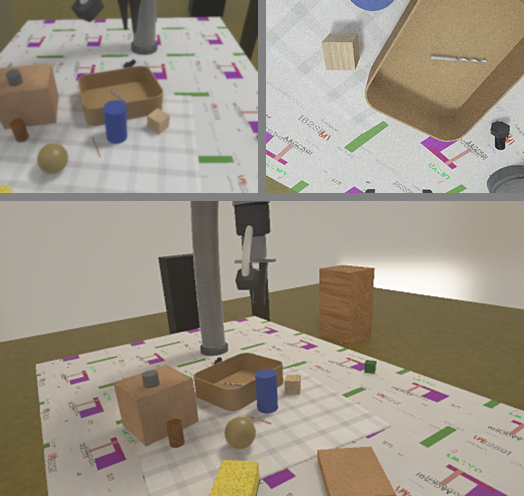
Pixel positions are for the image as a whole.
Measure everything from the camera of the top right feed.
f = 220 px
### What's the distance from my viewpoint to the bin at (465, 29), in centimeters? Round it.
Around 27 centimeters.

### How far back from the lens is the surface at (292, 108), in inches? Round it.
Somewhere near 13 inches.

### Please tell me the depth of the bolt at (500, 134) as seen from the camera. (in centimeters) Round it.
33 centimeters or so.

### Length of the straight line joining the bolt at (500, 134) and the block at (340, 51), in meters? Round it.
That's roughly 0.25 meters.

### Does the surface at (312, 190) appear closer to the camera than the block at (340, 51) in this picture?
Nope.

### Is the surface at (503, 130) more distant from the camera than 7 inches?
Yep.

